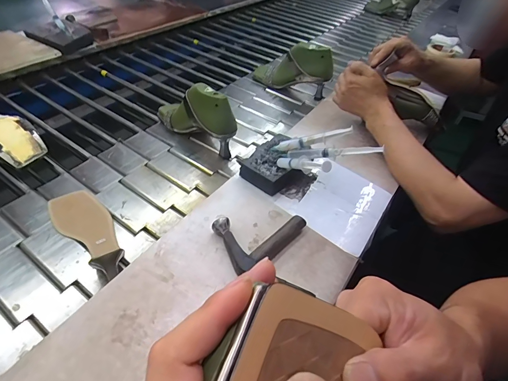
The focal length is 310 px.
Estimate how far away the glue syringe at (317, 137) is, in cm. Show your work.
Opposite edges: (271, 148), (352, 131)
True span ~ 14.4 cm
Span in the image = sqrt((352 - 271)**2 + (148 - 131)**2) = 83 px
Distance = focal length * true span / span in the image = 310 * 14.4 / 83 = 53.8 cm
